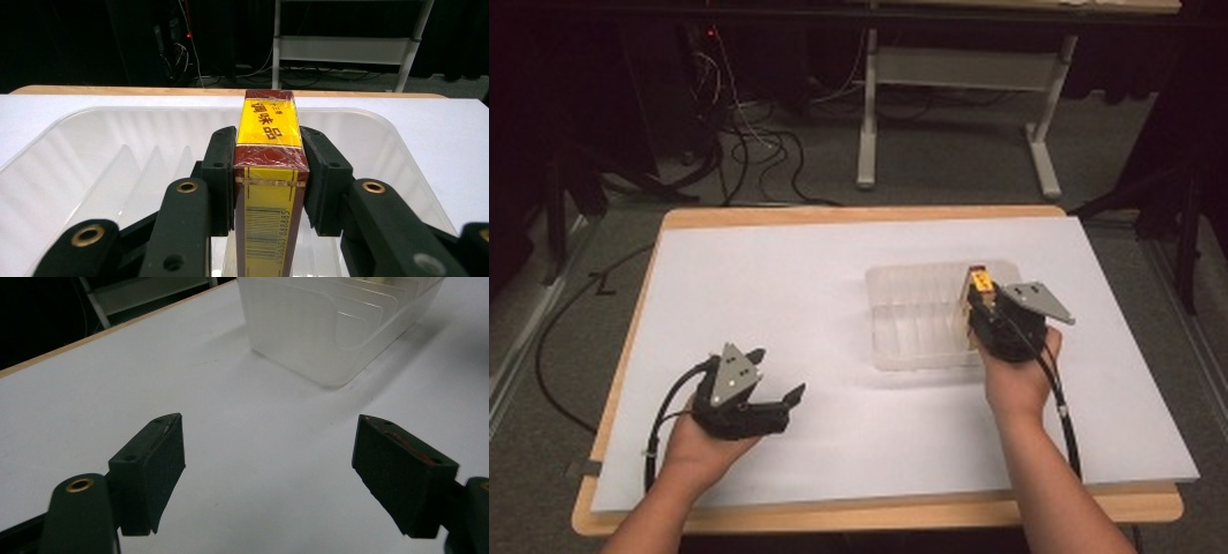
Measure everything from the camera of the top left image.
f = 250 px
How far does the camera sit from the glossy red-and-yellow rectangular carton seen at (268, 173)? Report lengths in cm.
7.8 cm.

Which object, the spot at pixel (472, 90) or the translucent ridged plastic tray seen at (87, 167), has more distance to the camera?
The spot at pixel (472, 90).

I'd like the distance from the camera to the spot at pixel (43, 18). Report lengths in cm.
113.1 cm.

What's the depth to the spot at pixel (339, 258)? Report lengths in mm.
182 mm.

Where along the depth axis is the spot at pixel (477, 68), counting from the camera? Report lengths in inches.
68.8 in.

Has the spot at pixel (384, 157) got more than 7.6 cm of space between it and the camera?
Yes.

